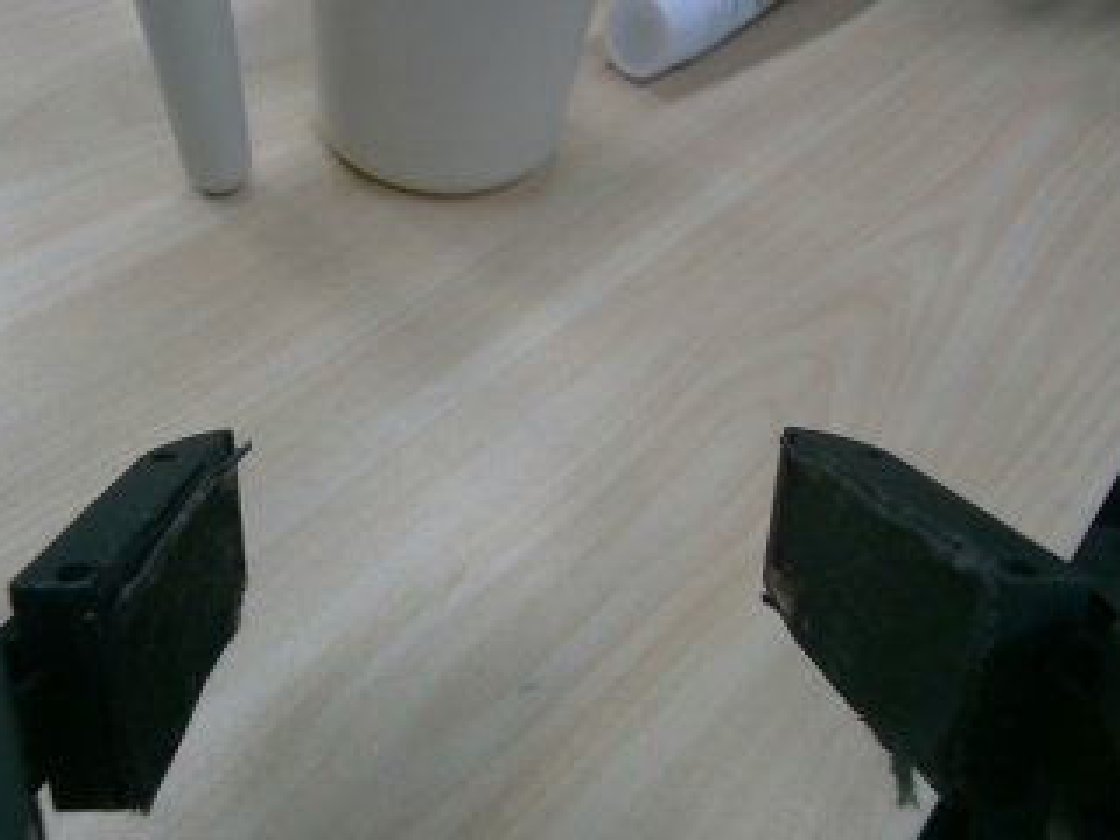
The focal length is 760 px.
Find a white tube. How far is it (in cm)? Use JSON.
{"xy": [208, 113], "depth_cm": 17.7}
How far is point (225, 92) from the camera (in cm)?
17.5
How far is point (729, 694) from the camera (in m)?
0.134
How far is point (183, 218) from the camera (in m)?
0.194
